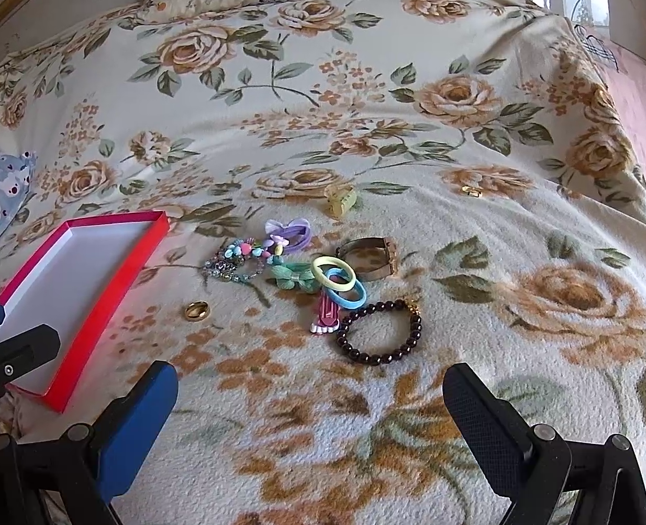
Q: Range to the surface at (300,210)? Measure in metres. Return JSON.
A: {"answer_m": 0.385}
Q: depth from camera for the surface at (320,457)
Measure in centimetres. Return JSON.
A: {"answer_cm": 15.2}
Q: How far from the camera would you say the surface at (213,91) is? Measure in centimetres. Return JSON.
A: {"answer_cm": 57.3}
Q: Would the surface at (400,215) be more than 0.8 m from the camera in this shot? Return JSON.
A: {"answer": false}
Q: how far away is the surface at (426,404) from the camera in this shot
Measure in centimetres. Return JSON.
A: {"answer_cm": 16.8}
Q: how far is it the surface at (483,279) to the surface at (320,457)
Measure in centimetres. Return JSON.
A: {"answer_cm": 19.5}
